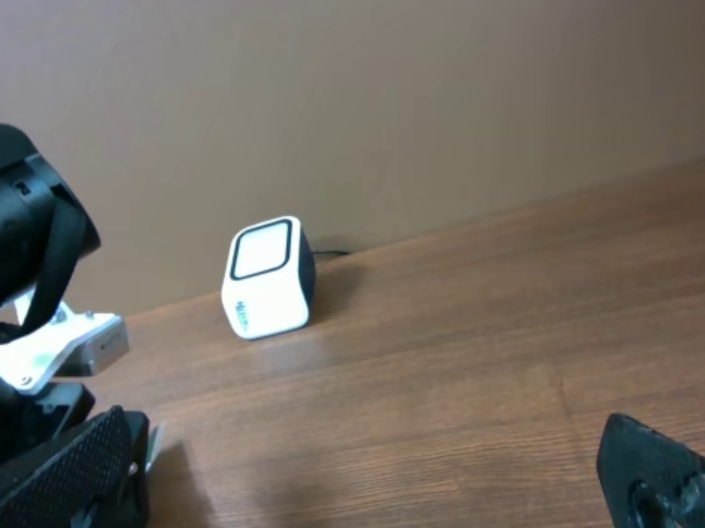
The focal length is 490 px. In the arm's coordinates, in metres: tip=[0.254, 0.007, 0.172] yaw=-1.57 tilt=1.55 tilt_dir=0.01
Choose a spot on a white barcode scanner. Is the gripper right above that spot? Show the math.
White barcode scanner: pixel (270, 267)
Where the gripper would land: below the picture
Error right in the picture ≈ -0.147 m
Error up in the picture ≈ 0.391 m
Picture right, in the arm's axes = (cos(yaw), sin(yaw)) = (cos(-1.57), sin(-1.57)) = (0.001, -1.000)
Picture up, in the arm's axes = (-sin(yaw), cos(yaw)) = (1.000, 0.001)
Move = error right × picture right + error up × picture up = -0.147 × (0.001, -1.000) + 0.391 × (1.000, 0.001) = (0.391, 0.147) m
Target = tip + move = (0.254, 0.007) + (0.391, 0.147) = (0.645, 0.154) m
Distance to move = √(0.391² + 0.147²) = 0.418 m
Lined up (within 0.02 m)? 0.418 ≥ 0.02, so no
